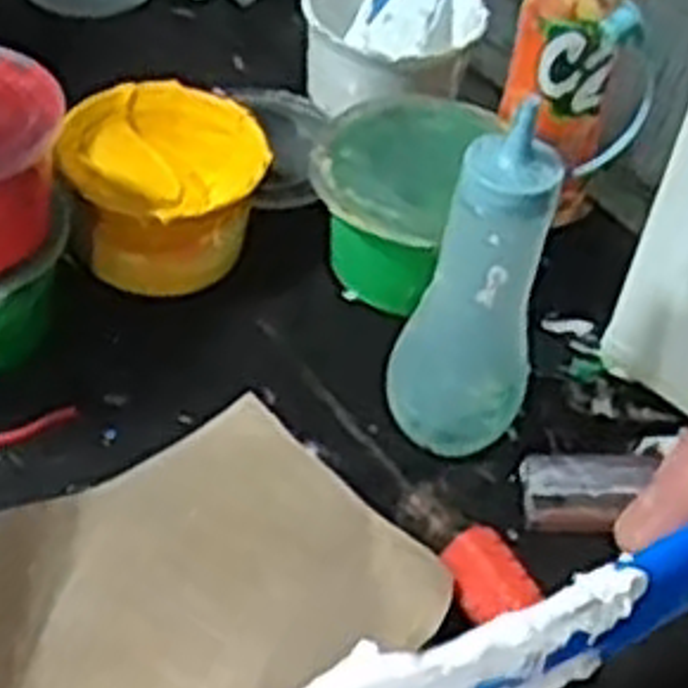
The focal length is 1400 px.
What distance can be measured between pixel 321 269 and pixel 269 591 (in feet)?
0.720

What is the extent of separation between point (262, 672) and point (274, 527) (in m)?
0.075

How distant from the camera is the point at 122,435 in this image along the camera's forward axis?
696mm

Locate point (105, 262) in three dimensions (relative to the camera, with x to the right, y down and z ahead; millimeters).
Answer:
(-131, -45, 765)

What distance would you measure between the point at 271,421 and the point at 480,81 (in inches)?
11.47

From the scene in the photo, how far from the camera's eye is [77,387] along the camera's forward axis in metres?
0.714

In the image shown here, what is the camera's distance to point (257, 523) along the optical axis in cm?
66.1

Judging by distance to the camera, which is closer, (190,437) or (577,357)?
(190,437)

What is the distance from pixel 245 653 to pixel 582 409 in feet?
0.795

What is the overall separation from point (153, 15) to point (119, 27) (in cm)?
2.8

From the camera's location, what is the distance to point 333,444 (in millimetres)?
702

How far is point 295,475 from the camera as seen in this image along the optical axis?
682mm

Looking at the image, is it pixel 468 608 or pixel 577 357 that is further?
pixel 577 357

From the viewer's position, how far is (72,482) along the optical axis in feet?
2.219

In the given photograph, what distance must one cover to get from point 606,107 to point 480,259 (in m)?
0.226

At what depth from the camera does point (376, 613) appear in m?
0.631

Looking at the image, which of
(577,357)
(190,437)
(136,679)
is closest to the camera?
(136,679)

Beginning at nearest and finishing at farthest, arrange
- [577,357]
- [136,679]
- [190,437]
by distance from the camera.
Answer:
[136,679], [190,437], [577,357]

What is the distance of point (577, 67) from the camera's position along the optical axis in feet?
2.575

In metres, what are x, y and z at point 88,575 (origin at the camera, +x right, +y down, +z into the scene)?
(-0.116, 0.106, 0.628)

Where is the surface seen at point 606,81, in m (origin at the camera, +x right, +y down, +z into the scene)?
(0.145, -0.145, 0.800)

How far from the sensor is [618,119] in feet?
2.751
